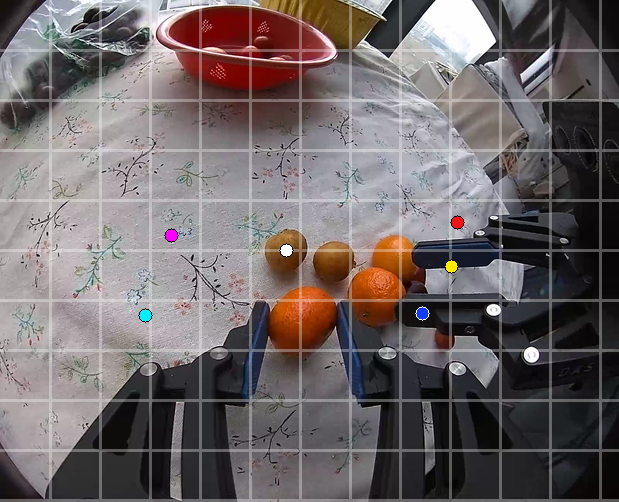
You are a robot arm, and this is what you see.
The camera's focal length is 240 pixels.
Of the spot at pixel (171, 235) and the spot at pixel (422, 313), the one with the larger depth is the spot at pixel (171, 235).
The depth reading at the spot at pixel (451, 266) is 13.4 cm.
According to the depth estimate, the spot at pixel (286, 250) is 13.8 cm from the camera.
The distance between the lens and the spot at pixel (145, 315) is 11.3 cm.
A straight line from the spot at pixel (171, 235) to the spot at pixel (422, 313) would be 15.1 cm long.
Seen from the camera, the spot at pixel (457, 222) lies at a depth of 25.2 cm.
